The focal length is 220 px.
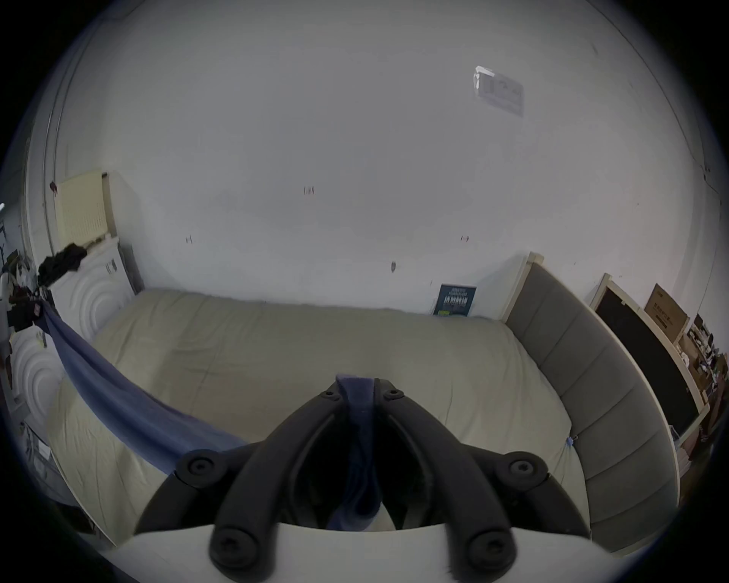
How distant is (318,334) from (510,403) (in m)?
0.69

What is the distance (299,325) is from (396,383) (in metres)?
0.42

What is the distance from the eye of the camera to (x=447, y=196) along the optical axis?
717 millimetres

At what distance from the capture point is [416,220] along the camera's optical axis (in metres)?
0.77

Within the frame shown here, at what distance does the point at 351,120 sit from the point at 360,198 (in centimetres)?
29.2

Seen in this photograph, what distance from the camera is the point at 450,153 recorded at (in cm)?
63.3

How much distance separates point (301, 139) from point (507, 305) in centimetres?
114.3

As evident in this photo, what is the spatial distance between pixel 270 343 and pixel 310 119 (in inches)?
31.71

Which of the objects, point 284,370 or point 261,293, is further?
point 261,293

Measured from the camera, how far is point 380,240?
2.681ft

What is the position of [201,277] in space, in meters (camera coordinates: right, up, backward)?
(-0.854, 0.078, -0.924)

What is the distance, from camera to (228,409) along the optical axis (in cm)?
45.4

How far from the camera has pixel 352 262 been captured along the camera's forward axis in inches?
34.15

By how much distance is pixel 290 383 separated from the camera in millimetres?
564

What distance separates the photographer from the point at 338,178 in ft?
2.30

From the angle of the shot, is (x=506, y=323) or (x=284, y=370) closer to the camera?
(x=284, y=370)

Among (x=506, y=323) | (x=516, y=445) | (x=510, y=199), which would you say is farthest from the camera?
(x=506, y=323)

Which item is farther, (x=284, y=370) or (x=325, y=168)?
(x=325, y=168)

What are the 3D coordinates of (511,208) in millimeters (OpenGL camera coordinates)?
(598, 342, -707)

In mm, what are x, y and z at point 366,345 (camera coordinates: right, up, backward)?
(7, -186, -729)

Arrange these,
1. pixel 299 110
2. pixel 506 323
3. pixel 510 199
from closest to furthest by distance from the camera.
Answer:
pixel 299 110, pixel 510 199, pixel 506 323

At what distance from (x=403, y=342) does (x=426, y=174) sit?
0.61 meters

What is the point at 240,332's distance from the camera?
0.72 metres
